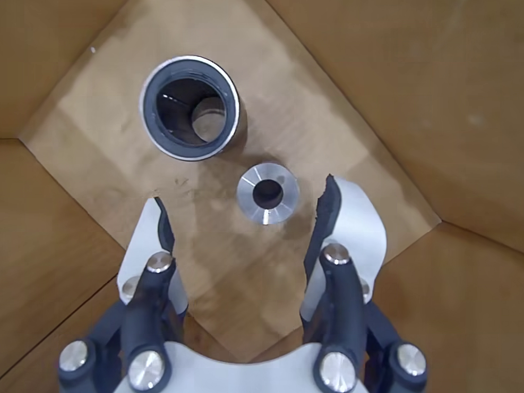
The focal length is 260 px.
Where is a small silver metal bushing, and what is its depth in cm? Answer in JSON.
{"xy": [266, 194], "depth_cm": 15.5}
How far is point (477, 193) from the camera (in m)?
0.127
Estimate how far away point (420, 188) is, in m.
0.185
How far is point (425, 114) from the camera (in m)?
0.119
